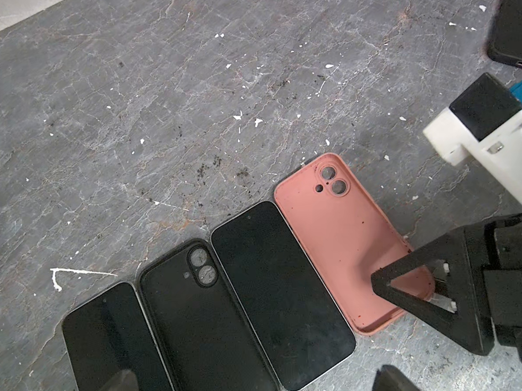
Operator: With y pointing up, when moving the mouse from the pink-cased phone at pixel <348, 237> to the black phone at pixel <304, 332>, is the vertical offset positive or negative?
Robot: Negative
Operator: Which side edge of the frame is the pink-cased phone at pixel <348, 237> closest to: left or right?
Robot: Right
